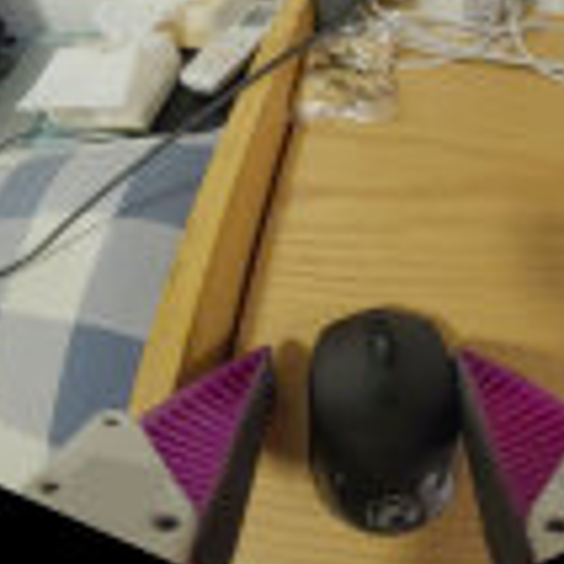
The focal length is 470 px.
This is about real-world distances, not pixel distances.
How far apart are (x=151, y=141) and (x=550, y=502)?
1.168 feet

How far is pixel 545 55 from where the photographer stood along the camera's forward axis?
0.936 ft

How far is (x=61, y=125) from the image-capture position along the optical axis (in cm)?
44.8

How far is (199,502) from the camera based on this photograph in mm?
89

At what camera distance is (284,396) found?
21.8 centimetres

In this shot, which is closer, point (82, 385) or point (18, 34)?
point (82, 385)

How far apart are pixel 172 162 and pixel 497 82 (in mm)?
239

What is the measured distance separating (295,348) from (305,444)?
0.05m

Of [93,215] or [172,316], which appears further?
[93,215]

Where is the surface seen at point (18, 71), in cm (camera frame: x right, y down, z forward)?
(-44.8, -30.4, 61.4)

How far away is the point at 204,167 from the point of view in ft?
1.02

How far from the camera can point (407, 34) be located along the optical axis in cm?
29.3

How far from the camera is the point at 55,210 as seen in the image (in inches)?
12.76

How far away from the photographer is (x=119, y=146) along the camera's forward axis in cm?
35.7

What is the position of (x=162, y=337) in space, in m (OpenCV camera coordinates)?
(-0.050, 0.025, 0.192)

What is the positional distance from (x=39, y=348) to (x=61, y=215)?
10.6cm

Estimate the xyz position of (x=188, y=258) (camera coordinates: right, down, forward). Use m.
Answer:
(-0.042, -0.009, 0.206)

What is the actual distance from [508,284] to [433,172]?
0.265 feet

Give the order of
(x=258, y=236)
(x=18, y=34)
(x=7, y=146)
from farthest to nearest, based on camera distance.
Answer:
1. (x=18, y=34)
2. (x=7, y=146)
3. (x=258, y=236)

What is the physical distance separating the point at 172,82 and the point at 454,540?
1.525ft

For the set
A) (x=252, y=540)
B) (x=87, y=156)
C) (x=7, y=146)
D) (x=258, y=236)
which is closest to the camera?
(x=252, y=540)

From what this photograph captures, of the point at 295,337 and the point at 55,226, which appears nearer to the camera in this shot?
the point at 295,337

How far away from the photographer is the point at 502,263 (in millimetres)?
225
